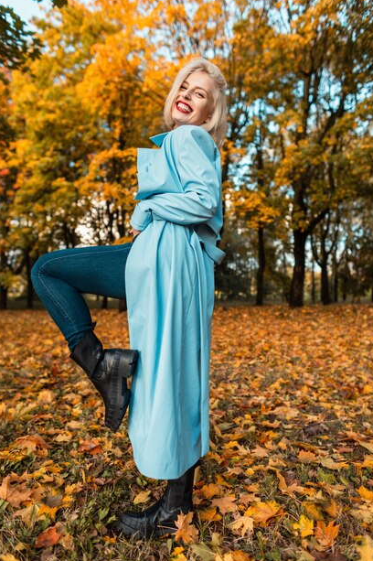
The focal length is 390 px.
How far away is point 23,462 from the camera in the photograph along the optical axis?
2.47 m

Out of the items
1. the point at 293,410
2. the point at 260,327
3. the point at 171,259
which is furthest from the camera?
the point at 260,327

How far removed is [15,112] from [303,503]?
13763mm

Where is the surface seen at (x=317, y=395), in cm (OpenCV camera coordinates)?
(131, 115, 392)

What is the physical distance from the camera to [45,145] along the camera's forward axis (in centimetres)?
1194

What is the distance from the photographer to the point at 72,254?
6.14ft

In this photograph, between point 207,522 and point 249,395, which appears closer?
point 207,522

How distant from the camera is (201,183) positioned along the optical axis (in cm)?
173

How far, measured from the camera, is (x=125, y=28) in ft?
35.4

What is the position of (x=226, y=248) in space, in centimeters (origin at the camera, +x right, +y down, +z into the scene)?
(213, -172, 2112)

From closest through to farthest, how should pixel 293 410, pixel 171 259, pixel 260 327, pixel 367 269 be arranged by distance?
pixel 171 259, pixel 293 410, pixel 260 327, pixel 367 269

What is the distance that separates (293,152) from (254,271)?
19781 mm

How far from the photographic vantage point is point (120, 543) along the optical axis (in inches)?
69.2

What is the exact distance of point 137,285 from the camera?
1776mm

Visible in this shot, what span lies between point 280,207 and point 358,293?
1199 centimetres

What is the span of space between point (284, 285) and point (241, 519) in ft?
74.6

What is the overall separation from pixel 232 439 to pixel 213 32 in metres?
10.9

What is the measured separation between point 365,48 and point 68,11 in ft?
26.0

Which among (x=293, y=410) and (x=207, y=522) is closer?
(x=207, y=522)

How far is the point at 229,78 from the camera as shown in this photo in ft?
37.1

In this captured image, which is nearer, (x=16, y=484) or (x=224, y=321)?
(x=16, y=484)

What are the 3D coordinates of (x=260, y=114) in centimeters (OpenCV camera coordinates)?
(249, -559, 1329)

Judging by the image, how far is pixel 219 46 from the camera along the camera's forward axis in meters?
10.7
